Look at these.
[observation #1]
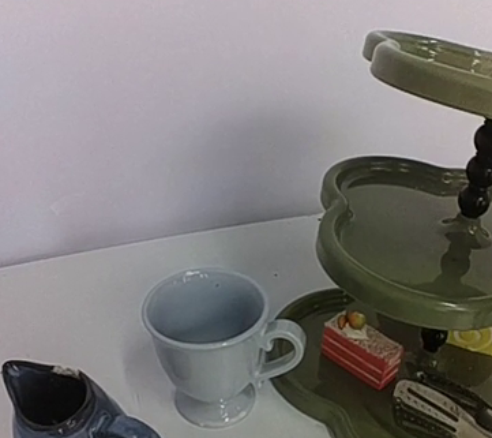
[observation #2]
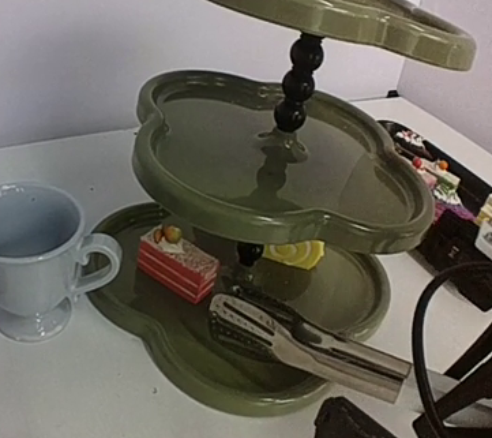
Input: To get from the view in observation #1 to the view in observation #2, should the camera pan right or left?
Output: right
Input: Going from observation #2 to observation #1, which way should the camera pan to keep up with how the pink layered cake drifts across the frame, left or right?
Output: right
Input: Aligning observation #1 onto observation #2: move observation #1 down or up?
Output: up
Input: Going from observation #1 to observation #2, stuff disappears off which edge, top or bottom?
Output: top
